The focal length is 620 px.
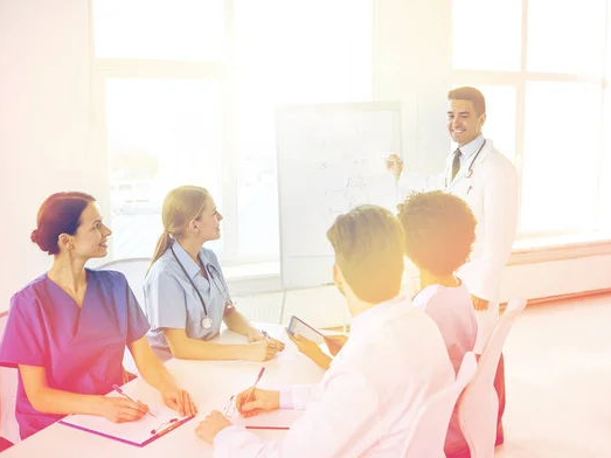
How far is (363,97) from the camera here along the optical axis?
14.7 ft

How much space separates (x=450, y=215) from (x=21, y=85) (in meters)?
2.68

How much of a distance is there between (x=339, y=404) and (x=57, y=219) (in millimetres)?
1058

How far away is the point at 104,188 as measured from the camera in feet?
12.1

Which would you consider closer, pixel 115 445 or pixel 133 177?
pixel 115 445

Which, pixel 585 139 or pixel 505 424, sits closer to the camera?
pixel 505 424

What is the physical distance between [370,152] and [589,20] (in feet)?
11.2

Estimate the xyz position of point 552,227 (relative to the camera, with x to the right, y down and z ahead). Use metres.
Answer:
(2.32, -0.02, 5.73)

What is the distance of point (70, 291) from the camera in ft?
5.88

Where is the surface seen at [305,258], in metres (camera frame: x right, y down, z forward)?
(0.00, 0.17, 3.48)

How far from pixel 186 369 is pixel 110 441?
48cm

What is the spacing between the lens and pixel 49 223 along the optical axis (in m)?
1.76

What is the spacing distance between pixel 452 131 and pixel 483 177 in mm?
339

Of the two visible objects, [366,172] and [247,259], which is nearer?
[366,172]

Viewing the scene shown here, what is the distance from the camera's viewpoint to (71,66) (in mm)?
3539

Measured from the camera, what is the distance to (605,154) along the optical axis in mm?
5777

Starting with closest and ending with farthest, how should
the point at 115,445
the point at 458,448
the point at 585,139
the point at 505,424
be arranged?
the point at 115,445
the point at 458,448
the point at 505,424
the point at 585,139

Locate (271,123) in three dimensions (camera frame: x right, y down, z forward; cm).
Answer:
(-24, -75, 436)

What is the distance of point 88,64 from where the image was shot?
3586 millimetres

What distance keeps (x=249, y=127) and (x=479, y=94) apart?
1762 millimetres

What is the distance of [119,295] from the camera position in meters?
1.89

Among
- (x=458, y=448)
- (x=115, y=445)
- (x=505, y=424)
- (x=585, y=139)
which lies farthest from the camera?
(x=585, y=139)

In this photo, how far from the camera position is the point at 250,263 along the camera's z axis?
14.6ft
